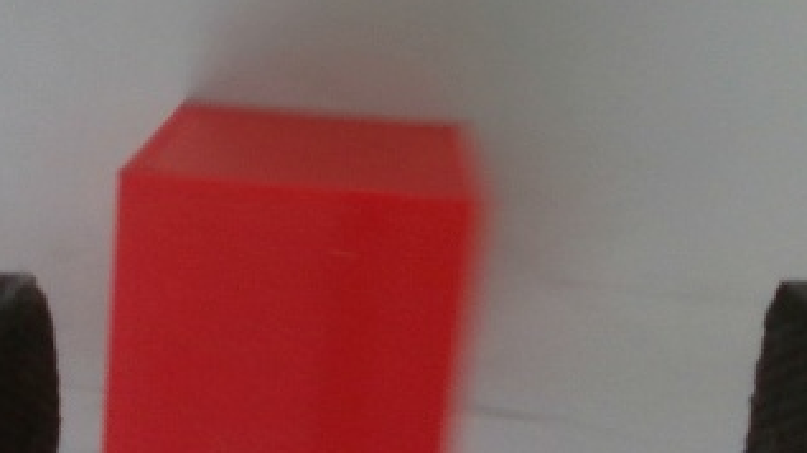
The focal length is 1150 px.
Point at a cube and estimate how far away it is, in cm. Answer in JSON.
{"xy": [288, 337], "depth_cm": 15.6}
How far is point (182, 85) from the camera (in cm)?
19.7
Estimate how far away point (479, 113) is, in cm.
19.7
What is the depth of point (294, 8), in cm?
19.5
